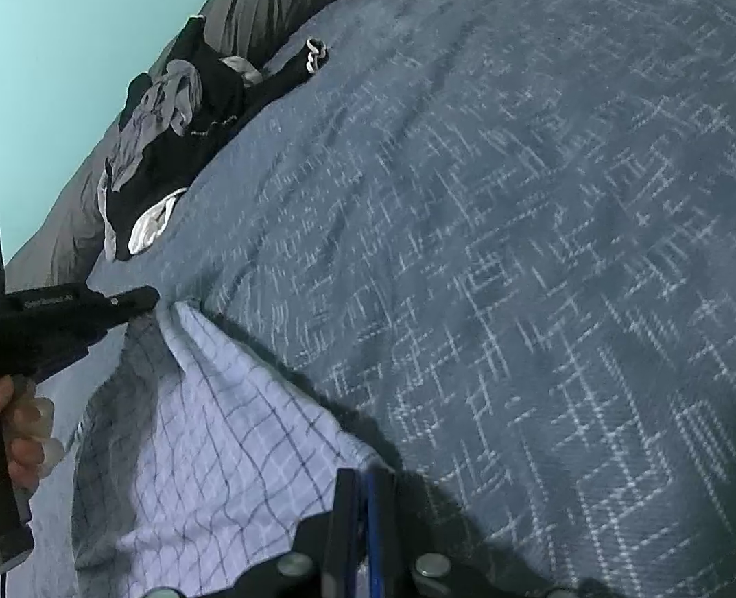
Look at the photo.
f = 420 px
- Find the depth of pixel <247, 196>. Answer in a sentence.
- The distance from the camera to pixel <247, 196> is 34.2 cm.
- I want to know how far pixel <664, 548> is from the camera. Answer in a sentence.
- Pixel <664, 548> has a depth from the camera of 6.1 cm.
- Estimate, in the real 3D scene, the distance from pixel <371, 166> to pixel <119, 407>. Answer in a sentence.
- distance from pixel <371, 166> to pixel <119, 407> is roughly 24.8 cm
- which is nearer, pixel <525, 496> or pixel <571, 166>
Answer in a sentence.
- From the camera's viewpoint, the closer of pixel <525, 496> and pixel <571, 166> is pixel <525, 496>.
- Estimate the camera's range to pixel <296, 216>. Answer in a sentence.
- From the lens, pixel <296, 216> is about 25.5 cm away.
